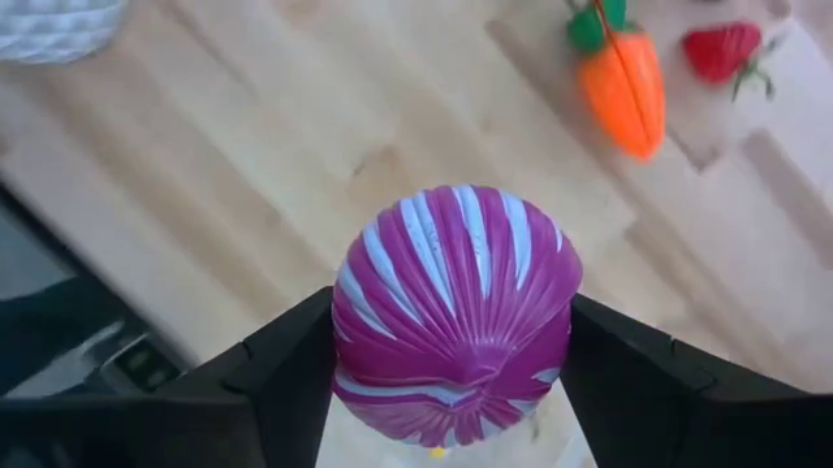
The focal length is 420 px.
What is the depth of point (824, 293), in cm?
29.7
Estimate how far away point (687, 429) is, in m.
0.061
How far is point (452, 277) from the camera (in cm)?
8.0
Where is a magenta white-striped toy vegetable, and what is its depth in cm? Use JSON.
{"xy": [454, 312], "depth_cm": 8.0}
